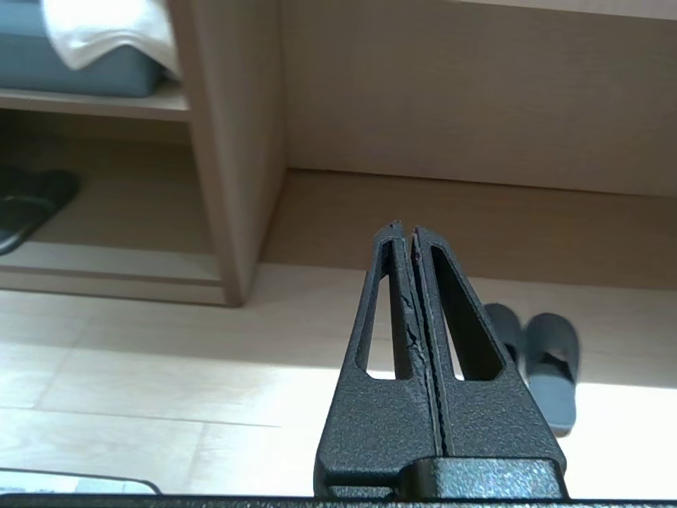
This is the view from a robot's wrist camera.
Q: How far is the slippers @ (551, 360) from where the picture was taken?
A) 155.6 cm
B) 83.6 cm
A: B)
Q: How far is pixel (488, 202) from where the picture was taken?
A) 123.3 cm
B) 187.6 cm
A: A)
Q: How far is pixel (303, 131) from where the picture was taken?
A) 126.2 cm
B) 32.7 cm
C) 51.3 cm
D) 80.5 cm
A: A)
